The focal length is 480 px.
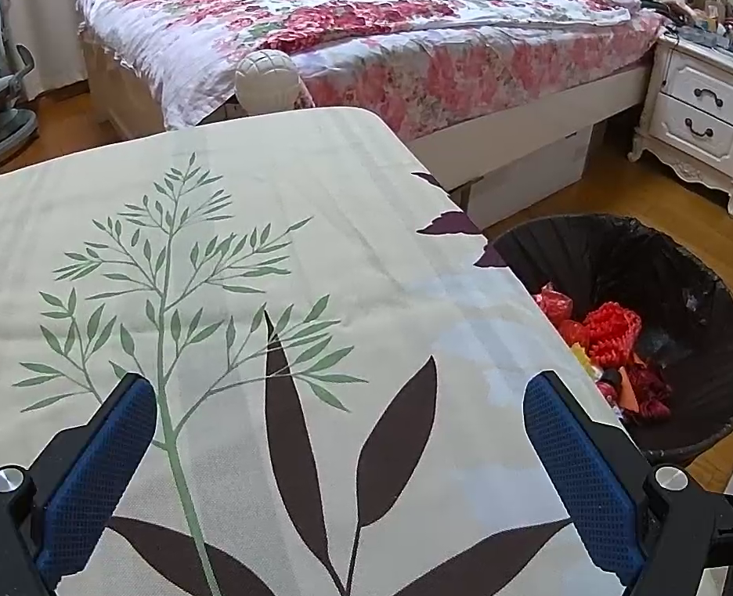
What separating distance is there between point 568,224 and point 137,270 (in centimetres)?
38.7

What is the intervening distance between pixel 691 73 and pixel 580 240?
4.992ft

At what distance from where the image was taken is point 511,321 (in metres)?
0.26

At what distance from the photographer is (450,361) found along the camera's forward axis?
0.784ft

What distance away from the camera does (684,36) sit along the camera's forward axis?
1.33m

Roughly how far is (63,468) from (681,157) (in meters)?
2.05

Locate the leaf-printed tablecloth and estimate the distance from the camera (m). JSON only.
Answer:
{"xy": [200, 290], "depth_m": 0.265}

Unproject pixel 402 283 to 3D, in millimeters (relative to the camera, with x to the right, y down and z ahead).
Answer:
(21, -8, 277)

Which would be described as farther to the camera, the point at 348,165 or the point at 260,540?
the point at 348,165

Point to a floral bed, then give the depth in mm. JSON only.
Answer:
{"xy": [356, 24], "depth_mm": 751}

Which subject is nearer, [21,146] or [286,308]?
[286,308]

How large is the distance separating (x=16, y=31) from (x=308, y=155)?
273.2 cm

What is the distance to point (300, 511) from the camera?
17.9 cm

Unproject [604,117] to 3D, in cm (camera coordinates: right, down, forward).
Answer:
(82.6, -59.7, 143.3)

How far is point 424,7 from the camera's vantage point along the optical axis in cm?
86.6

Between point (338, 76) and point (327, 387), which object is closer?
point (327, 387)

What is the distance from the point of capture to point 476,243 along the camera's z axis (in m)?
0.31

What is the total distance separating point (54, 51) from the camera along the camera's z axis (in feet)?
6.85

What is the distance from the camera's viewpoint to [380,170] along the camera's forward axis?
37.3 centimetres

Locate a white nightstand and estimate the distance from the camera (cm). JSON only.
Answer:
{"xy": [713, 114], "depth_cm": 134.9}
